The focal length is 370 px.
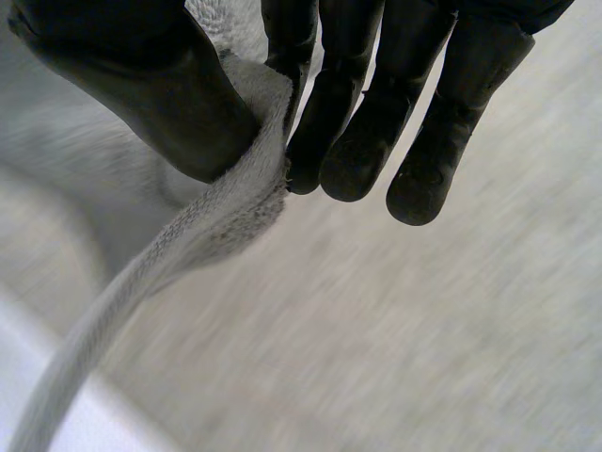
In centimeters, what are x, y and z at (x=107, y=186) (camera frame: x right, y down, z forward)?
(-34.6, -6.5, 67.2)

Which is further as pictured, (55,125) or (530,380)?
(55,125)

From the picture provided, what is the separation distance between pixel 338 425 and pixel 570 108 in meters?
0.598

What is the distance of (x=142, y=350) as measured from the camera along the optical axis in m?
0.592

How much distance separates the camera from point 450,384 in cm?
51.4

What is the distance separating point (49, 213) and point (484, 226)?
0.751m

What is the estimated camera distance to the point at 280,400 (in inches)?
21.36

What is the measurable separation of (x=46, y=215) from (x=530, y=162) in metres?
0.834

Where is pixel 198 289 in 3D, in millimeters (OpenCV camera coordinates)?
(-160, 108, 601)

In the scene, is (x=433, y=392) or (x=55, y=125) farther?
(x=55, y=125)

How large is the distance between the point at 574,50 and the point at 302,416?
2.352ft

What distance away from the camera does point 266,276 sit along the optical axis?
0.589 metres

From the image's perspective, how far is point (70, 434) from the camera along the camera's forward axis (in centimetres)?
50.0

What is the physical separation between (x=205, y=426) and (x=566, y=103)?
74.8 cm

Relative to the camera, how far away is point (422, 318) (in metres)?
0.539

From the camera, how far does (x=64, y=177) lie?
0.692 meters

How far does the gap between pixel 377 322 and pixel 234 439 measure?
0.271 m

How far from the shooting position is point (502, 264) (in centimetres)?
53.9

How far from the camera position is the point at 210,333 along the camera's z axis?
1.907 feet

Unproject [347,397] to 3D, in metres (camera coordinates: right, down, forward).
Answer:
(0.072, 0.251, 0.530)
